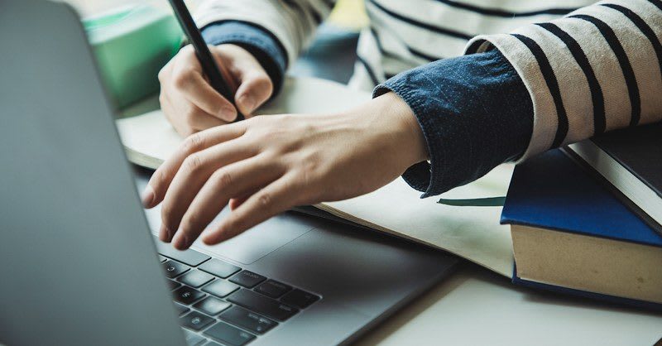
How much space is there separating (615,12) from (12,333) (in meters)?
0.43

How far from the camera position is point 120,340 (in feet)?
0.92

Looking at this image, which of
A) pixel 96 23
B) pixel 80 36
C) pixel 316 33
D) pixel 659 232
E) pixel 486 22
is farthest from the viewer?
pixel 316 33

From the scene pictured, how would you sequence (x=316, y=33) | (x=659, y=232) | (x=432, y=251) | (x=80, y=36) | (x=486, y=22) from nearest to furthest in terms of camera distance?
(x=80, y=36), (x=659, y=232), (x=432, y=251), (x=486, y=22), (x=316, y=33)

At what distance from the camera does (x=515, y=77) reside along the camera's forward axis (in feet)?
1.42

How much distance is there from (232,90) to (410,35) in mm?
261

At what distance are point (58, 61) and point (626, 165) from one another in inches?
12.2

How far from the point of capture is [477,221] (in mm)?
434

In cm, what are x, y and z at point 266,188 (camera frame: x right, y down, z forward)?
(-4, 1, 38)

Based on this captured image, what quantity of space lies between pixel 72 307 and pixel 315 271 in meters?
0.15

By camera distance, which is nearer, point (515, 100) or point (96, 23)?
point (515, 100)

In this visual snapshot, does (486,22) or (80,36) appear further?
(486,22)

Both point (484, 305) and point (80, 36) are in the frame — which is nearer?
point (80, 36)

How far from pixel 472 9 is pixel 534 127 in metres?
0.33

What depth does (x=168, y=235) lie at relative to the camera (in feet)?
1.31

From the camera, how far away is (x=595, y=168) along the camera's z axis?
425 mm

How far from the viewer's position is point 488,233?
0.42m

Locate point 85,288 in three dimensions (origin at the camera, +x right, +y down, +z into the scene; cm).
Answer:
(-10, 5, 28)

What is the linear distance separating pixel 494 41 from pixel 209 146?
20cm

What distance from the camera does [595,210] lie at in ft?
1.24

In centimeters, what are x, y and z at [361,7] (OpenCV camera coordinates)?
(5, -27, 107)

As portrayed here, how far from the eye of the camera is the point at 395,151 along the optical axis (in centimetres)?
41

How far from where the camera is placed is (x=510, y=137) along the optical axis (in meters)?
0.43
